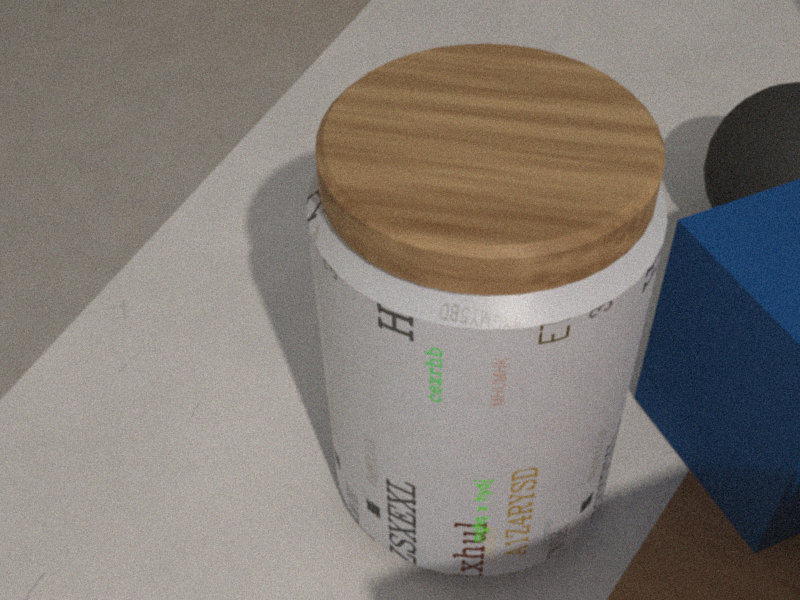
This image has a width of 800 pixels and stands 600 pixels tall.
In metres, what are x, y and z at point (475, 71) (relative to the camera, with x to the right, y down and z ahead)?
(0.019, -0.058, 0.250)

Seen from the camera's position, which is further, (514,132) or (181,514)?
(181,514)

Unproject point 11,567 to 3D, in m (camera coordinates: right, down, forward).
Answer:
(-0.121, 0.083, 0.306)

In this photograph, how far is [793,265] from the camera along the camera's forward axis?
27.2 centimetres

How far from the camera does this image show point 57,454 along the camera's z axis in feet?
1.100

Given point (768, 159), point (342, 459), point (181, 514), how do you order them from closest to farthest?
point (342, 459) < point (181, 514) < point (768, 159)

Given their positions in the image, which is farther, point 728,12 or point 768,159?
point 728,12

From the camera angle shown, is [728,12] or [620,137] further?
[728,12]

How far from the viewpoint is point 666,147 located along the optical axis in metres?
0.448

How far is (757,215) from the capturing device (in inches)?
11.31

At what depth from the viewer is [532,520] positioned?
10.87 inches

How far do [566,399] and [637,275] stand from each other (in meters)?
0.036

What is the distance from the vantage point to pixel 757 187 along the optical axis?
14.10 inches

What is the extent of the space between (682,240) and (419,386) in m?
0.102

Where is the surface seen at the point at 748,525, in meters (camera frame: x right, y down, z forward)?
(0.107, 0.069, 0.302)

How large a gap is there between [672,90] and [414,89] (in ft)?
0.892

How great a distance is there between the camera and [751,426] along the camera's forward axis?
0.284 meters

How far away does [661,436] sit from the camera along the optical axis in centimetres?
33.6

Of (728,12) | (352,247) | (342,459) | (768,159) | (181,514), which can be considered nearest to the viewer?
(352,247)

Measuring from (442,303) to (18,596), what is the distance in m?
0.175

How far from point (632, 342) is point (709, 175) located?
0.157 meters

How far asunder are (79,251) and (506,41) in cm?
120.8

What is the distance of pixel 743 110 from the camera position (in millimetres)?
370
